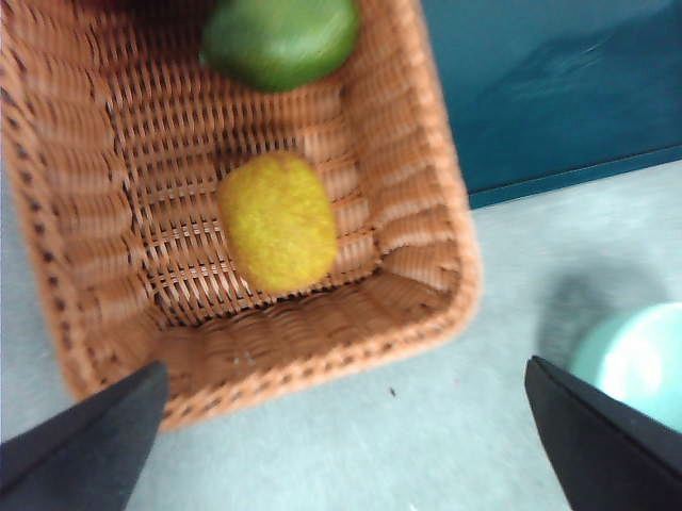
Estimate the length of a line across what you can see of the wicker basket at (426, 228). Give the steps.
Physical span ≈ 19.6 cm
Edges: (21, 229), (449, 134)
Span in the image = √((449 − 21)² + (229 − 134)²) = 438 px
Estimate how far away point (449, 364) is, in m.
0.307
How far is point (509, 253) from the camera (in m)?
0.321
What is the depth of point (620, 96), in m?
0.345
